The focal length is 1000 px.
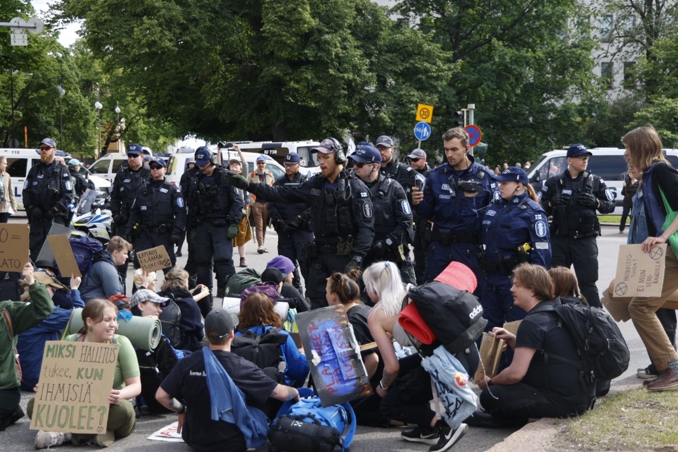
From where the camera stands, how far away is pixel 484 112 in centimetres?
4144

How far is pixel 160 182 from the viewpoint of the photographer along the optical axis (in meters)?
12.5

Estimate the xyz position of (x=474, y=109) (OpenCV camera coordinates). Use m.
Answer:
(4.67, -4.03, 34.69)

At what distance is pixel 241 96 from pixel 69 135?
37320 mm

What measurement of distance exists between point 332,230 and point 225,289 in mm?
2425

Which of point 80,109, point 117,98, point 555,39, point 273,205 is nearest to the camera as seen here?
point 273,205

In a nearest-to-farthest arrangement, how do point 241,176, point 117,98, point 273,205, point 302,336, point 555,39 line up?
point 302,336
point 241,176
point 273,205
point 555,39
point 117,98

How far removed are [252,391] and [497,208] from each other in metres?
3.08

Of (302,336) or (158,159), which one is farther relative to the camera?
(158,159)

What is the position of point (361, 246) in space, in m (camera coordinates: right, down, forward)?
(0.20, 0.18, 8.88)

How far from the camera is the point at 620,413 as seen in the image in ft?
21.8

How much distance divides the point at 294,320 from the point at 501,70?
34890 millimetres

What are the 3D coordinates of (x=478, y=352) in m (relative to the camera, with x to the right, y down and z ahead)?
(0.97, 0.88, 7.02)

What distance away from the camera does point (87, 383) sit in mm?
6619

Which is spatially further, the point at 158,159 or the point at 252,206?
the point at 252,206

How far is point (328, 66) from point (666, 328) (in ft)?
87.1

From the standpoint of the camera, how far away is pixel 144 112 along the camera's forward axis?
40.8 m

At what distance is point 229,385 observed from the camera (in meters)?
6.39

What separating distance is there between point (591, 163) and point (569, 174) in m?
22.1

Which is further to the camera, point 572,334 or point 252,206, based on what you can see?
point 252,206

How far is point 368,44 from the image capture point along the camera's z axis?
3593 centimetres

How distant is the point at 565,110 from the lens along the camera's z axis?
1675 inches

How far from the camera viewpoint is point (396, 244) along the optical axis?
379 inches
